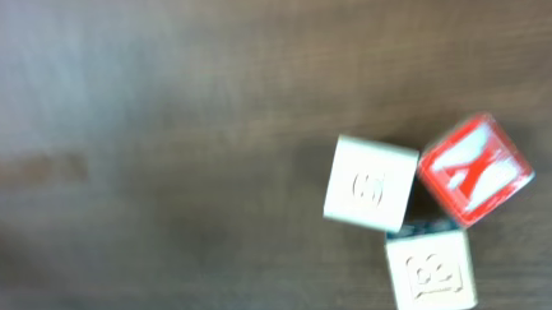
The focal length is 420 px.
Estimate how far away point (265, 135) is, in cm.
19.2
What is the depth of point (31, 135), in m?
0.21
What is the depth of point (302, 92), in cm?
18.7
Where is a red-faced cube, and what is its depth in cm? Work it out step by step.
Location: (476, 169)
Edges: (437, 197), (511, 140)
Apparent size = √((511 - 437)² + (197 - 140)²) = 93 px
Physical size ≈ 3.3 cm
Depth = focal length × physical size / apparent size = 420 × 3.3 / 93 = 14.9 cm
